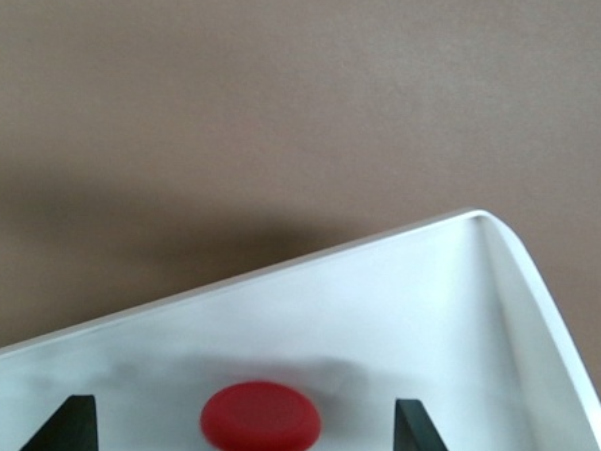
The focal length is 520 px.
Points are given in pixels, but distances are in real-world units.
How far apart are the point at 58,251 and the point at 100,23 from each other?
0.486 ft

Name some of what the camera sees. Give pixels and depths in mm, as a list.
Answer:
- button (258, 428): 169 mm
- tray (499, 330): 189 mm

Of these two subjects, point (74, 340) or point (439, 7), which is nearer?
point (74, 340)

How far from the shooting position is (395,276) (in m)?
0.179

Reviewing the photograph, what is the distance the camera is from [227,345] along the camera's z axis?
186 mm

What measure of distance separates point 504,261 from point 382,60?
17.9cm

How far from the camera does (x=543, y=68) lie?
0.317m

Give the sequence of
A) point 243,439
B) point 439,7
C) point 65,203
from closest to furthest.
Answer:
point 243,439
point 439,7
point 65,203

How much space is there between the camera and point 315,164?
32.8cm

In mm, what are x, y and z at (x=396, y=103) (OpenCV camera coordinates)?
(59, -75, 321)

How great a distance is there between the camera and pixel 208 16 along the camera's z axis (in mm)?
314

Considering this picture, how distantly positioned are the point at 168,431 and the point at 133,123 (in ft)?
0.654

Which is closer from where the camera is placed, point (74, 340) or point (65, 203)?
point (74, 340)

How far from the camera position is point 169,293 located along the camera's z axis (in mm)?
345

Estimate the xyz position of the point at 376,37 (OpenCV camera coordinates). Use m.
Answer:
(0.045, -0.113, 0.315)

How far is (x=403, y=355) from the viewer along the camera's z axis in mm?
190

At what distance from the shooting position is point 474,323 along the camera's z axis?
18.7 centimetres

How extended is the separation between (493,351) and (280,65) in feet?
0.685
